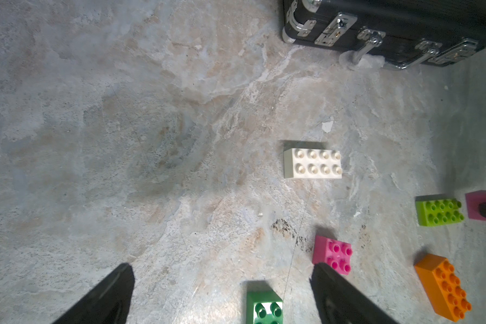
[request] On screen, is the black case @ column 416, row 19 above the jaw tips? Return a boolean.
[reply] True
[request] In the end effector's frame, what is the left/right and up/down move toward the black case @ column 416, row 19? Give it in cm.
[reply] Right by 22.5 cm; up by 13.5 cm
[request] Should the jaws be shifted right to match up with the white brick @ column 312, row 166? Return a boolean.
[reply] True
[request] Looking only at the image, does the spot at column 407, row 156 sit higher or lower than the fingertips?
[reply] Higher
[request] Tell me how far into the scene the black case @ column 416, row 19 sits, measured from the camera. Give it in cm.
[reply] About 21.2 cm
